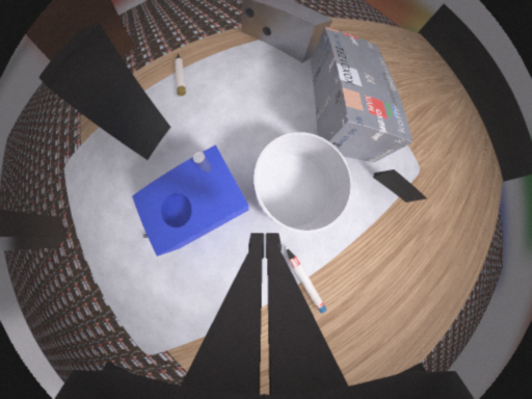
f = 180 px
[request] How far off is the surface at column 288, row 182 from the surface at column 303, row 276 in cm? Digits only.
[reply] 14
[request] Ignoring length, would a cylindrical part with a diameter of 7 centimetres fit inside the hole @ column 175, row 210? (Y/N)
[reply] N.
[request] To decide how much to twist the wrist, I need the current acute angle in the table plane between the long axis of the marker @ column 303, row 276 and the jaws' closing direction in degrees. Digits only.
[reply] 60
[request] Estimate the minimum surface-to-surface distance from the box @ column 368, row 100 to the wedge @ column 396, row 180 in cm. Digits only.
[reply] 2
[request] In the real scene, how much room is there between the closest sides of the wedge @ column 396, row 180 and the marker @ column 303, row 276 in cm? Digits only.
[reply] 19
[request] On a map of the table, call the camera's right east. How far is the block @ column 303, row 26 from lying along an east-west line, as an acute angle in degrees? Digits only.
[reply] 41
